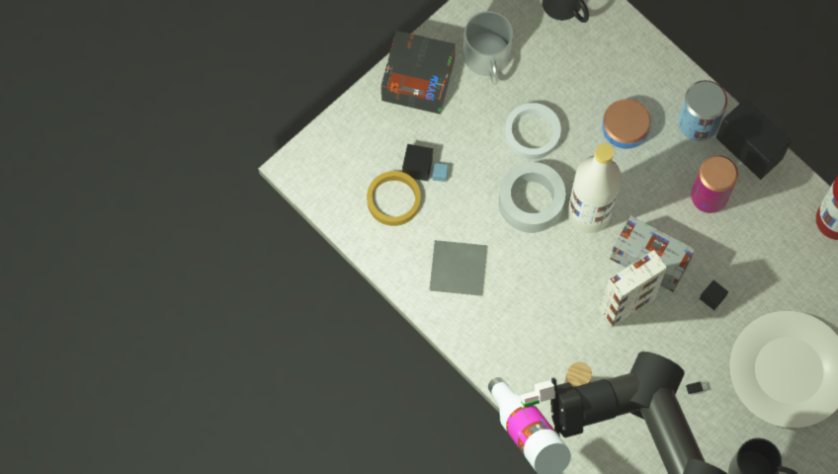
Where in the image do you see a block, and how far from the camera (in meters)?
(440,172), 3.528 meters

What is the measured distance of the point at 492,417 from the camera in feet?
13.661

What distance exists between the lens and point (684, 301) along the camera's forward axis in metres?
3.479

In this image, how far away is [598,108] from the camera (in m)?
3.593

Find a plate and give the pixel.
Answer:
(787, 368)

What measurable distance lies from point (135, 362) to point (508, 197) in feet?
3.559

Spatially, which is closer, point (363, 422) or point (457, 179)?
point (457, 179)

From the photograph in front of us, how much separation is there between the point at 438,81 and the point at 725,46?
3.657ft

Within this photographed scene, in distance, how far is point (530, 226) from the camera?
348.6 cm

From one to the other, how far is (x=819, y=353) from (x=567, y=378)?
45.1 centimetres

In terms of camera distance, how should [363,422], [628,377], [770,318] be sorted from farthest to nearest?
[363,422], [770,318], [628,377]

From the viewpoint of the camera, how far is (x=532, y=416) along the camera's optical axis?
306.5cm

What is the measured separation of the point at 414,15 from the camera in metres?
4.453

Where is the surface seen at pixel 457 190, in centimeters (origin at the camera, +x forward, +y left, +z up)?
(354.4, -6.7, 8.3)

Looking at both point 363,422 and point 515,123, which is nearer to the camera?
point 515,123

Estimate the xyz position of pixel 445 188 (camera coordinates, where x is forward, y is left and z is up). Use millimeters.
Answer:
(3545, -46, 86)

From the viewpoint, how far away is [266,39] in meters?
4.434

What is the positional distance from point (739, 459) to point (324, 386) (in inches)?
42.86

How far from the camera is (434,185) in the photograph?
11.635ft
